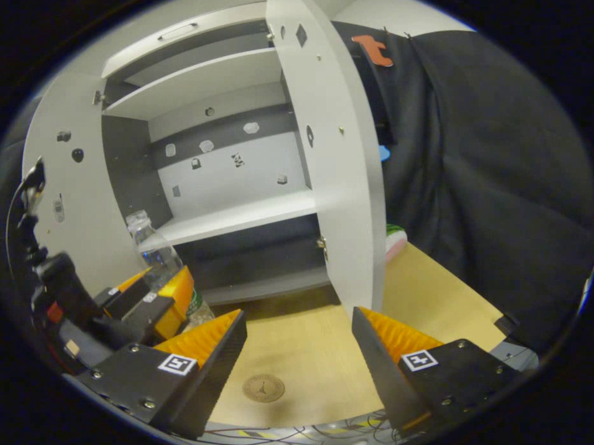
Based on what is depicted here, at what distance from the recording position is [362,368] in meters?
0.336

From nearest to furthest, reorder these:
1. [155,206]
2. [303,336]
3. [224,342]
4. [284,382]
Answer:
[224,342], [284,382], [303,336], [155,206]

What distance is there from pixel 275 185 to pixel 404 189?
0.564m

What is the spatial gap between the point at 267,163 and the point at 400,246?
54.3 cm

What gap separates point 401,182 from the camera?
0.782m

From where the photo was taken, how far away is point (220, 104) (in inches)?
22.54

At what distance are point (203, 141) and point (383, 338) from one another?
74.6cm

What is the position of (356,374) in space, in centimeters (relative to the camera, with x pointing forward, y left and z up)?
(32.5, -13.8, -39.1)

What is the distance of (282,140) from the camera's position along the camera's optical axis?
652mm

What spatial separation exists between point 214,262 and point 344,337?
52.1 cm

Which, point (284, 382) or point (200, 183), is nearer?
point (284, 382)

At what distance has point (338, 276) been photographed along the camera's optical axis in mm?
399

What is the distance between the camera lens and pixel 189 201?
662 millimetres

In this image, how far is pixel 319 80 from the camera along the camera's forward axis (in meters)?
0.184

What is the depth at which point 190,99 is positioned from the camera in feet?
1.720

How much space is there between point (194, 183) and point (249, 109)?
0.353 meters

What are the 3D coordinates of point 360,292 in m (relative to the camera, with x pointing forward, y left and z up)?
(0.271, -0.093, -0.116)

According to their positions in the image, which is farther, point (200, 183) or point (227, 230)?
point (200, 183)

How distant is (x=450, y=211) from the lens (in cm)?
81.0

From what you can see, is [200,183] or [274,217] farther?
[200,183]

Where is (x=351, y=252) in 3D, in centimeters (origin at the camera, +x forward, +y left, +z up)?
(27.6, -7.6, -4.7)

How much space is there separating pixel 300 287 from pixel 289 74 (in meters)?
0.564

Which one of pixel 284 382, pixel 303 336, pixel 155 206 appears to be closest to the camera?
pixel 284 382
